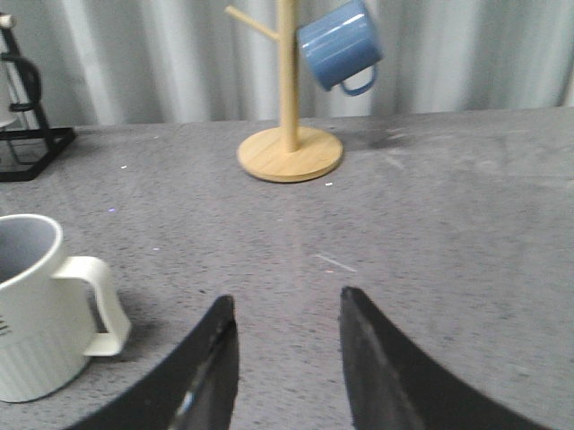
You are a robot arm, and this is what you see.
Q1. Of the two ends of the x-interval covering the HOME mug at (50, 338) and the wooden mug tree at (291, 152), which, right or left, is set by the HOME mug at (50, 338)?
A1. Left

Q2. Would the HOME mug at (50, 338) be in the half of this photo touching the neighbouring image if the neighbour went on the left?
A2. Yes

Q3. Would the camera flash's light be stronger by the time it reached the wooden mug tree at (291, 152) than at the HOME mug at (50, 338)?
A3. No

